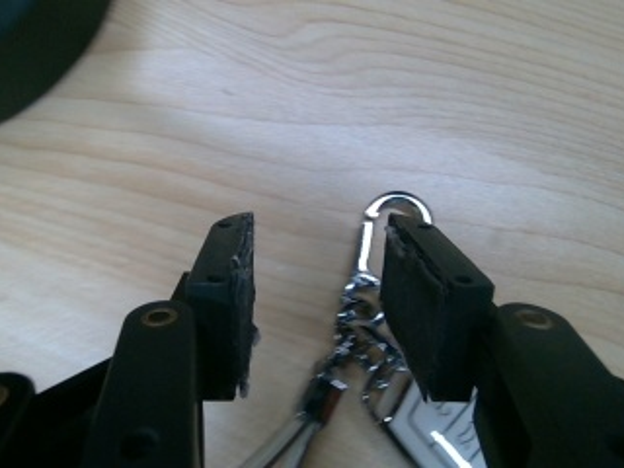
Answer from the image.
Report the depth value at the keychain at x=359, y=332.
The keychain at x=359, y=332 lies at roughly 5.4 inches from the camera.
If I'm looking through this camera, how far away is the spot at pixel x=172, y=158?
The spot at pixel x=172, y=158 sits 5.6 inches from the camera.
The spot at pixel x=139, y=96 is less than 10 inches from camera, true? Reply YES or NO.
YES
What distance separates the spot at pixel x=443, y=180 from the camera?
From the look of it, the spot at pixel x=443, y=180 is 5.7 inches from the camera.
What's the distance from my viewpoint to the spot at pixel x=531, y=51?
In camera coordinates, the spot at pixel x=531, y=51 has a depth of 6.1 inches.
